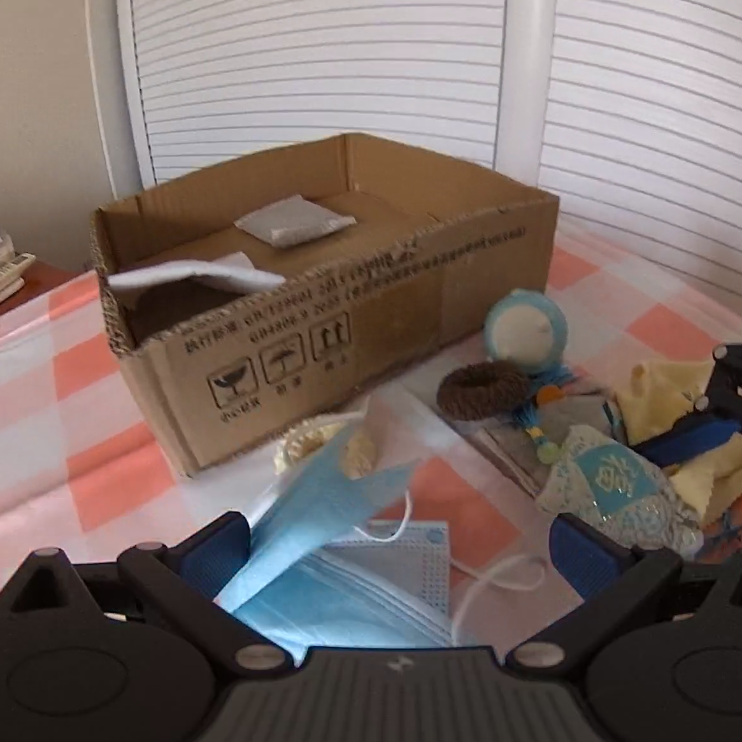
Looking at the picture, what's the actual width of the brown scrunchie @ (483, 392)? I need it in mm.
47 millimetres.
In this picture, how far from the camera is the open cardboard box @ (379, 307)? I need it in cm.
21.3 centimetres.
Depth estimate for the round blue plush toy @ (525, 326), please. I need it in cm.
22.7 centimetres.
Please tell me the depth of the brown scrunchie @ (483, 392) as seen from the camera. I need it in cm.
21.8 centimetres.
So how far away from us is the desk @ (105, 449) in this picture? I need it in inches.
8.4 inches.
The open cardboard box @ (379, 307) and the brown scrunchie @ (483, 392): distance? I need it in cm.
6.1 centimetres.
